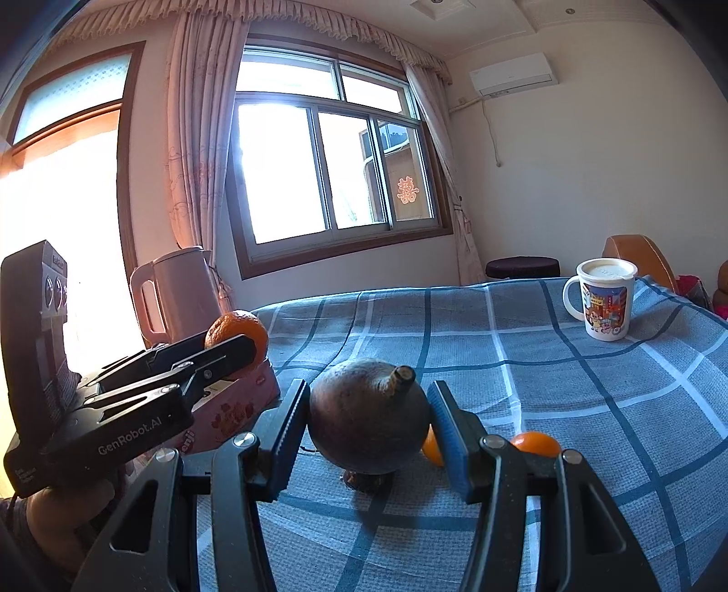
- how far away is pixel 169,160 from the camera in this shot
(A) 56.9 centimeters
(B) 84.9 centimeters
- B
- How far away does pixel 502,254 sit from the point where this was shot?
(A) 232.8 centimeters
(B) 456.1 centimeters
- A
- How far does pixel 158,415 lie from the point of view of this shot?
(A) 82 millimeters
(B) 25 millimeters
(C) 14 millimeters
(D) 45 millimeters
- A
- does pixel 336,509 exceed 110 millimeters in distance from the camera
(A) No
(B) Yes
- B
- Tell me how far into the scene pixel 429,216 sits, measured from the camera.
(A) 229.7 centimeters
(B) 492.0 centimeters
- A
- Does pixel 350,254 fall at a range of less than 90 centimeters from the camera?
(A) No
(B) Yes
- A
